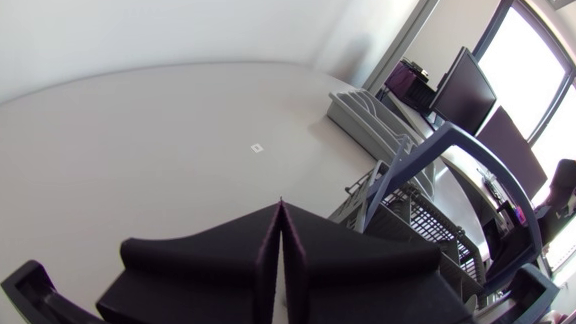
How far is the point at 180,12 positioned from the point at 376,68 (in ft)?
2.69

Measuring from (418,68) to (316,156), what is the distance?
4.110 ft

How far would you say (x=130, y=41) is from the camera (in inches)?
11.64

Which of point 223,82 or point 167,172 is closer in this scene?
point 167,172

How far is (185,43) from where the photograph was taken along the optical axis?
0.40 m

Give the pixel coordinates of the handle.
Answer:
(440, 146)

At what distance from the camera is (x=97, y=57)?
25.9 centimetres

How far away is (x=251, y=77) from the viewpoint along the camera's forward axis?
0.52 meters

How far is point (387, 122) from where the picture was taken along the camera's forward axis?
0.70 meters

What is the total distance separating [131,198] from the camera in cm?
19.7

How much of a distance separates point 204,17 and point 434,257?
0.51 m

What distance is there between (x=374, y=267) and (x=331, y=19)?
894 mm

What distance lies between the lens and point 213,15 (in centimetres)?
39.5

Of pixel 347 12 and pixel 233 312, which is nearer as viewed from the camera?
pixel 233 312

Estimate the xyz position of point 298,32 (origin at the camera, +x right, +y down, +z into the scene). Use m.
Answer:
(0.037, -0.422, 0.655)

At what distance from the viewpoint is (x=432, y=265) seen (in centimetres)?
3.9

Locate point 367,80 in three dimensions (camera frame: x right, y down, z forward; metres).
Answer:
(0.359, -0.359, 0.924)

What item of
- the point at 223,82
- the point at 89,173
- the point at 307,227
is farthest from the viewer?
the point at 223,82
